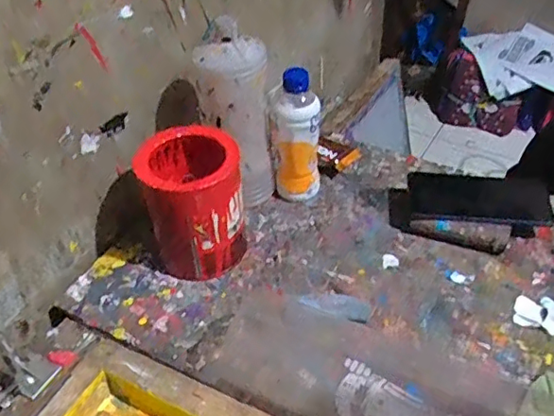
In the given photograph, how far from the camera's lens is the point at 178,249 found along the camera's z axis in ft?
2.062

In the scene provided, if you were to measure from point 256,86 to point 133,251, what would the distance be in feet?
0.796

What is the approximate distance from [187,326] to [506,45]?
169.4cm

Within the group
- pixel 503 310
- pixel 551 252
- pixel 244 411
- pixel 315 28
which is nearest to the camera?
pixel 244 411

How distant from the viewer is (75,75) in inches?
22.42

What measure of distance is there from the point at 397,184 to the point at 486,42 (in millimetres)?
1398

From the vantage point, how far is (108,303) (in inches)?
24.83

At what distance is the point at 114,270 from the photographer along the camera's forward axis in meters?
0.664

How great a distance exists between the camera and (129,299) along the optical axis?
2.075 ft

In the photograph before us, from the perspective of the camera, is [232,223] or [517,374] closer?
[517,374]

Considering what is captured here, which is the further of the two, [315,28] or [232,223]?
[315,28]

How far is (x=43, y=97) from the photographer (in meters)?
0.548

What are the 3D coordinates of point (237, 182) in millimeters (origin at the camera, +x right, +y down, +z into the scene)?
(-41, -27, 599)

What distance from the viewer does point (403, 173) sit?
771mm

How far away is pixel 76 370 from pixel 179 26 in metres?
0.403

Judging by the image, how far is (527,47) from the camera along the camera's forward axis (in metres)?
1.960

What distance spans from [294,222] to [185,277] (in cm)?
15.4

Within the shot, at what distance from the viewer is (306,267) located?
2.163 feet

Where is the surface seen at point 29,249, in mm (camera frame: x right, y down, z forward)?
(-258, 43, 594)

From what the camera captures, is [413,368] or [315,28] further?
[315,28]

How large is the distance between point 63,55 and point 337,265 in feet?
1.197

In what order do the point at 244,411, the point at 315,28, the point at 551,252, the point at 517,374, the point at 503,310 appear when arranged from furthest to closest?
the point at 315,28, the point at 551,252, the point at 503,310, the point at 517,374, the point at 244,411

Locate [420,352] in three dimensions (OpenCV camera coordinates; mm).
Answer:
(142, 143, 564)
